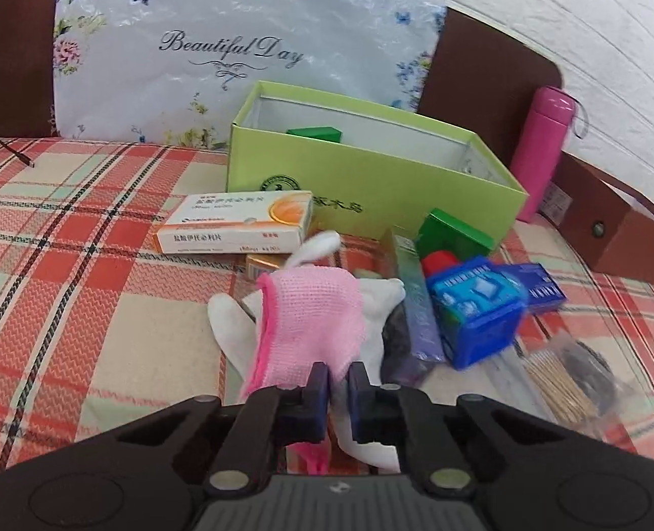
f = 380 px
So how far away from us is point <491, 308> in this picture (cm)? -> 23.2 cm
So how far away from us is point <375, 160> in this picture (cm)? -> 30.2 cm
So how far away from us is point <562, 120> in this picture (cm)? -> 40.7 cm
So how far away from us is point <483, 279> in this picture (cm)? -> 25.1 cm
